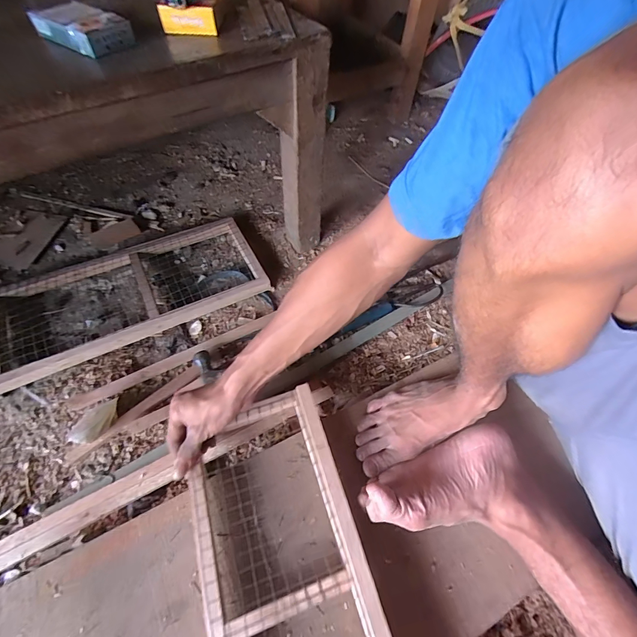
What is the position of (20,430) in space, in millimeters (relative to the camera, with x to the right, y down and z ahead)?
(-435, 162, 511)

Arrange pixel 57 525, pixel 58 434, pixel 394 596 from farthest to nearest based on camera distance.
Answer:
pixel 58 434
pixel 57 525
pixel 394 596

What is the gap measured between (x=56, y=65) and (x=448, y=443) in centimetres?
62.6

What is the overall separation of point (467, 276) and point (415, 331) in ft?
1.256

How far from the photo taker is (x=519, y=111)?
0.709ft

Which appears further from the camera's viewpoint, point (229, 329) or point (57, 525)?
point (229, 329)

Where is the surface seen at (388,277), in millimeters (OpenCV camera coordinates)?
(75, -44, 367)

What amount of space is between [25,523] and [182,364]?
0.265 meters

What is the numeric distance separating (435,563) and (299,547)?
15.8 centimetres

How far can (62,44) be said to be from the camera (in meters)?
0.357

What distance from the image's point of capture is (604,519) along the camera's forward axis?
38.1cm

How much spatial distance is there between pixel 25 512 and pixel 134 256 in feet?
1.362

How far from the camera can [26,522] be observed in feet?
1.443

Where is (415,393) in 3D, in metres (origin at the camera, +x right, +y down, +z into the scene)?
(0.135, 0.103, 0.477)

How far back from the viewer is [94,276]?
640mm

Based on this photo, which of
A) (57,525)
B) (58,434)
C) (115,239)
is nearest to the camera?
(57,525)

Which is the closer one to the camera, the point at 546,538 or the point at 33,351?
the point at 546,538

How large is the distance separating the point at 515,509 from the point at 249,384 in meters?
0.327

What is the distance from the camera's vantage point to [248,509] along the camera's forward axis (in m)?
0.399

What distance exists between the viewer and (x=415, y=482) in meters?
0.403

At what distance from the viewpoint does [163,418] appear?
51.8 centimetres

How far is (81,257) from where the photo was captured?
675 mm
